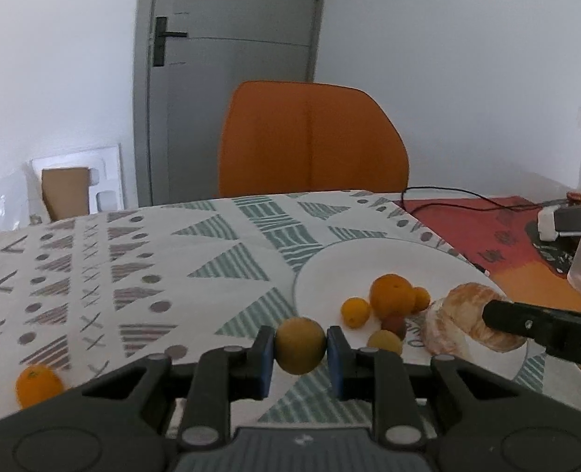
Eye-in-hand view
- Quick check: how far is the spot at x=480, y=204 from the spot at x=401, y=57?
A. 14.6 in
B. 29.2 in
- B
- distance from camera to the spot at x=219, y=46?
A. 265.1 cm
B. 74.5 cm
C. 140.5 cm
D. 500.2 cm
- C
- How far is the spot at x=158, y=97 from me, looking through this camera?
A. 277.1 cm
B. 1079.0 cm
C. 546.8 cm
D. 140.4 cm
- D
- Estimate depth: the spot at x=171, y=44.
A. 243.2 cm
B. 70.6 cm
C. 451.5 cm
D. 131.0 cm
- D
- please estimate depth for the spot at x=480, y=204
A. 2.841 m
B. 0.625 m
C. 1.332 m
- B
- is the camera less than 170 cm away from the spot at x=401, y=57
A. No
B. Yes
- B
